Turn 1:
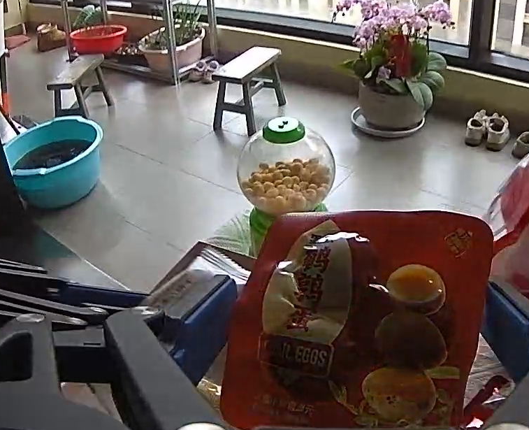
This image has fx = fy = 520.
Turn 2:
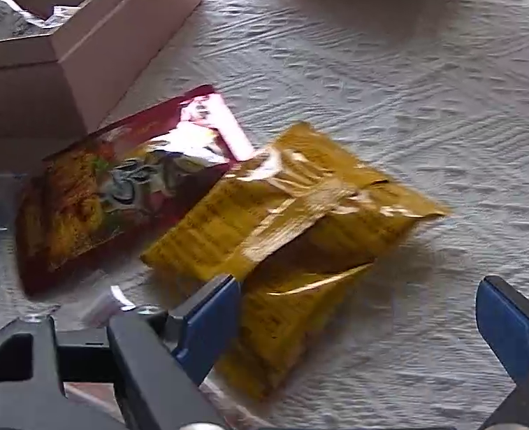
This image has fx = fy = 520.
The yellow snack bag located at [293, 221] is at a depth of 0.18 m.
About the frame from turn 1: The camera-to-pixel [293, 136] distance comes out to 0.42 m.
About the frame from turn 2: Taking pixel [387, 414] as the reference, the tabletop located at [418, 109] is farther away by 0.10 m.
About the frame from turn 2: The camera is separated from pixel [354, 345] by 0.17 m.
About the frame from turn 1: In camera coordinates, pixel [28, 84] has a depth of 2.60 m.
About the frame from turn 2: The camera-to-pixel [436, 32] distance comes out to 0.31 m.
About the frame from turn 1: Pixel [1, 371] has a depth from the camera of 0.08 m.
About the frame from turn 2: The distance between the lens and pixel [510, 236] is 0.19 m.
